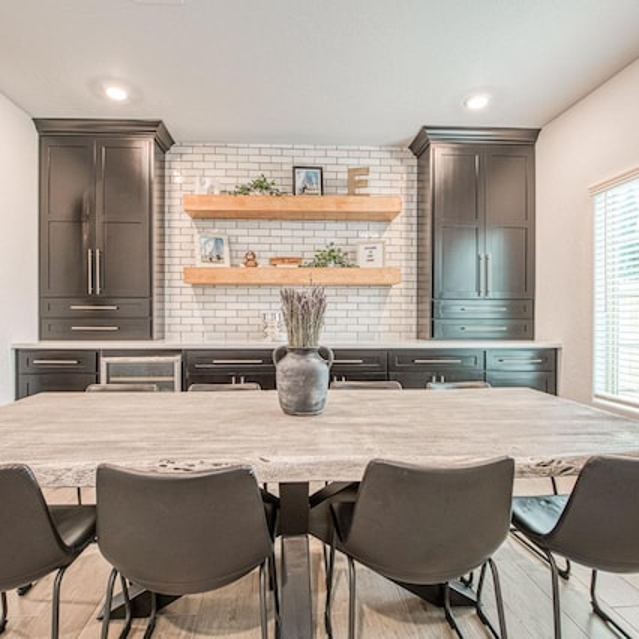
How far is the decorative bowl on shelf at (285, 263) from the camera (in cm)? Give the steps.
Edges: (269, 262), (302, 262)
Actual size ≈ 28.5 cm
Apparent size = 302 - 269 = 33 px
Focal length ≈ 410 px
Distance = focal length * actual size / apparent size = 410 * 28.5 / 33 = 354.1 cm
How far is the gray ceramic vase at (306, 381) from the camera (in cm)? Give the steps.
Edges: (303, 347), (303, 416)
Actual size ≈ 24.2 cm
Apparent size = 416 - 347 = 69 px
Distance = focal length * actual size / apparent size = 410 * 24.2 / 69 = 143.8 cm
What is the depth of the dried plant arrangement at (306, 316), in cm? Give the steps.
Edges: (303, 287), (303, 347)
Actual size ≈ 20.6 cm
Apparent size = 347 - 287 = 60 px
Distance = focal length * actual size / apparent size = 410 * 20.6 / 60 = 140.8 cm
